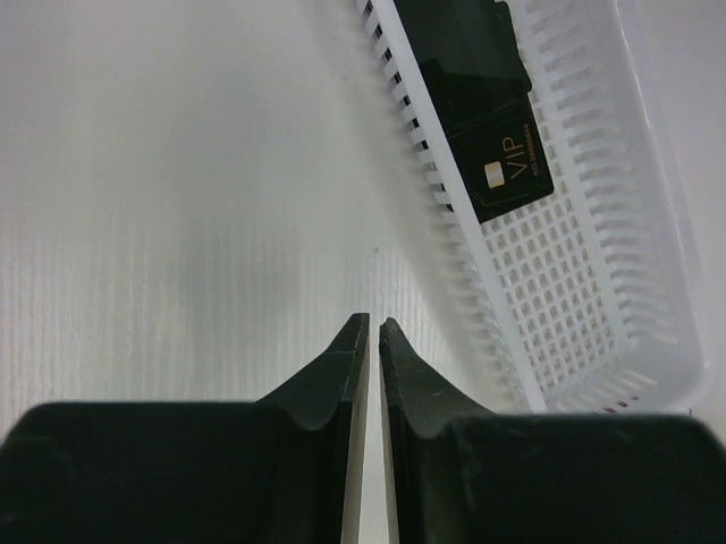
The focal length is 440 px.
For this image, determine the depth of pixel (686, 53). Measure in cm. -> About 24.3 cm.
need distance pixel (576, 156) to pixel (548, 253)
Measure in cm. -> Around 5.2 cm.
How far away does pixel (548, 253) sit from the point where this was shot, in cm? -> About 23.1 cm from the camera.
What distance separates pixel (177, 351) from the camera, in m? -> Estimated at 0.186 m.
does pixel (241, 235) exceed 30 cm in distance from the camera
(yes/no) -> No
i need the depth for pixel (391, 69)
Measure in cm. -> It's about 19.3 cm away.
